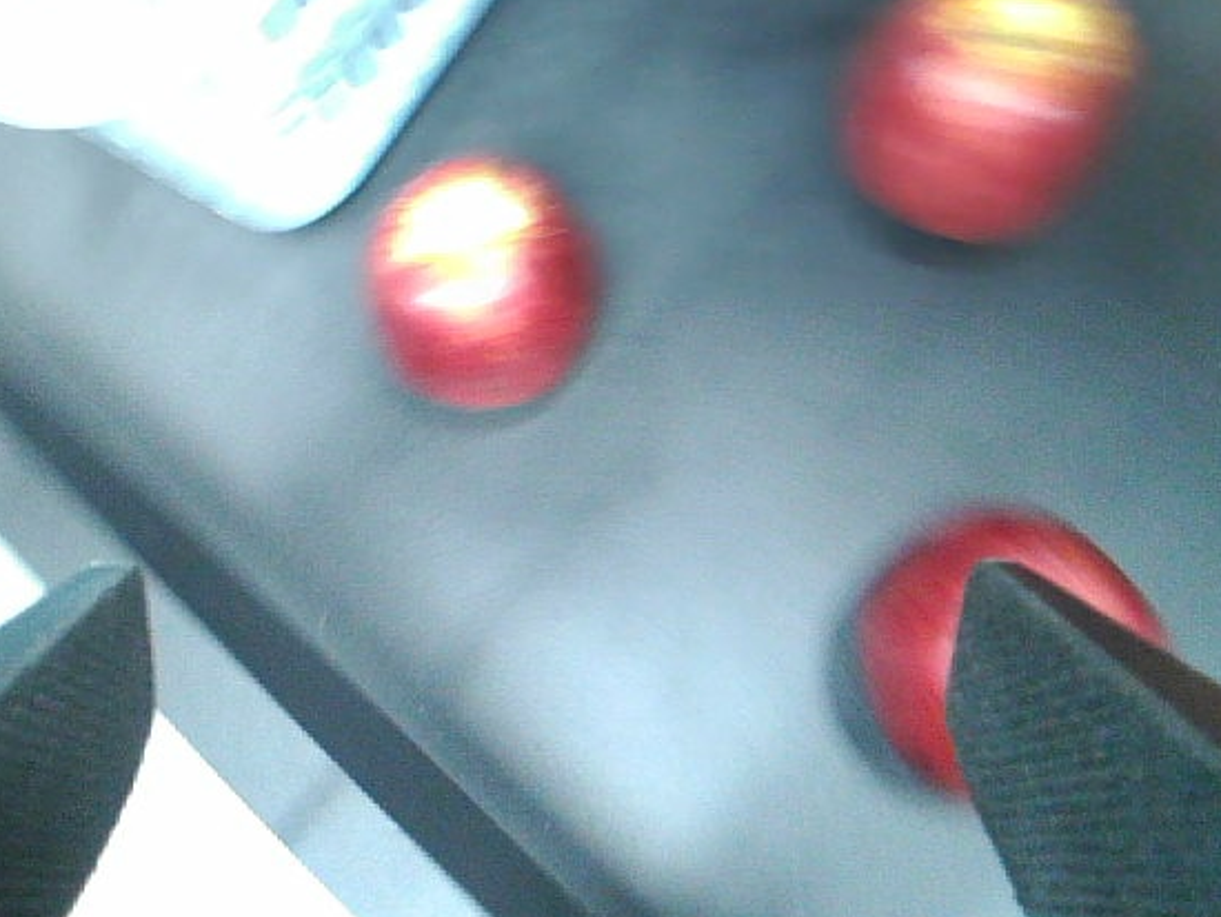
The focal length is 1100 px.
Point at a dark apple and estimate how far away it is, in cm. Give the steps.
Pixel: (482, 276)
Edge pixels: (369, 283), (596, 283)
Apparent size = 596 − 369 = 227 px
Physical size ≈ 6.6 cm
Depth = focal length × physical size ÷ apparent size = 1100 × 6.6 ÷ 227 = 32.0 cm
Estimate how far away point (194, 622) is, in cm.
32.5
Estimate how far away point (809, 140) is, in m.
0.385
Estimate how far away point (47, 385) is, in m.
0.392
